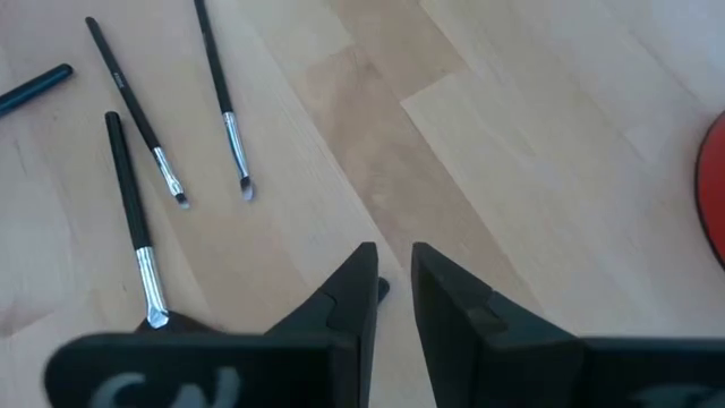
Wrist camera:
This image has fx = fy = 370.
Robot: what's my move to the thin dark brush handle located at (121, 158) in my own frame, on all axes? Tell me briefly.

Shift 14.3 cm left, 0.9 cm up and 10.0 cm forward.

